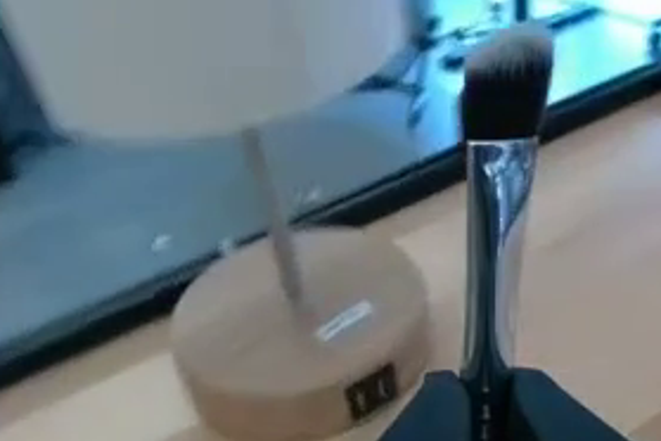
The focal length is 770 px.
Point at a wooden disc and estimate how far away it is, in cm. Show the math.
Pixel: (290, 371)
Endpoints: (179, 369), (427, 303)
Span in pixels = sqrt((427 - 179)**2 + (369 - 303)**2) = 257 px
Actual span ~ 13.0 cm
Depth = focal length * actual span / span in pixels = 770 * 13.0 / 257 = 38.9 cm
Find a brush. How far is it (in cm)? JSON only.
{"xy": [501, 174], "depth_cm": 9.7}
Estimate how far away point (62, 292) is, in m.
2.181
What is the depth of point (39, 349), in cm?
44.7
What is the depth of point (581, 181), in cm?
54.9
